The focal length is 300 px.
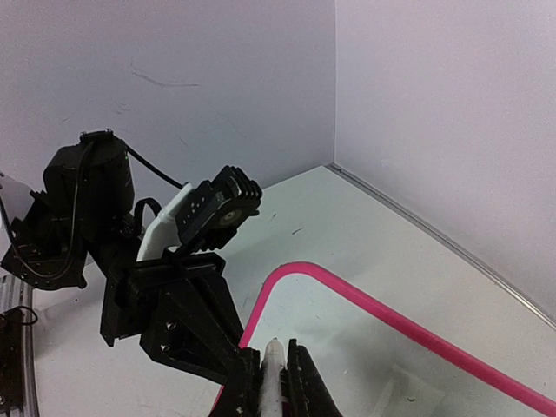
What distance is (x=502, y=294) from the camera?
1.238 ft

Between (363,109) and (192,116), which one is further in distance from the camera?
(363,109)

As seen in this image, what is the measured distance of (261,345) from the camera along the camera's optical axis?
6.31 inches

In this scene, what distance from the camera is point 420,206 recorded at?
55.4 centimetres

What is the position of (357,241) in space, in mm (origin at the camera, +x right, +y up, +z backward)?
(151, -56, -510)

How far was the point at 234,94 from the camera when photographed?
530 millimetres

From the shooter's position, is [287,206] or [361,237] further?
[287,206]

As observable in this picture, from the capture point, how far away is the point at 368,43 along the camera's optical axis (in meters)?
0.510

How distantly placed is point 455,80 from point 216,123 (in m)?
0.430

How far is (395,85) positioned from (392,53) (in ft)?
0.205

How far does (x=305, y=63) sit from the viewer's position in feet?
1.882

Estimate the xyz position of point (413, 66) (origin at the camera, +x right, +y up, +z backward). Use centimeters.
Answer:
(25.0, 25.2, -44.9)

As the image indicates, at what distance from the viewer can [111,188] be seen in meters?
0.203

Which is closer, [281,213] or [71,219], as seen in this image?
[71,219]

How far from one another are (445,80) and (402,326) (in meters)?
0.449

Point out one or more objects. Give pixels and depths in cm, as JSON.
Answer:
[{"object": "white marker", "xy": [274, 378], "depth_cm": 7.8}]

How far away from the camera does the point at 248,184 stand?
17.7 centimetres

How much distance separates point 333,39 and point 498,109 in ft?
1.250
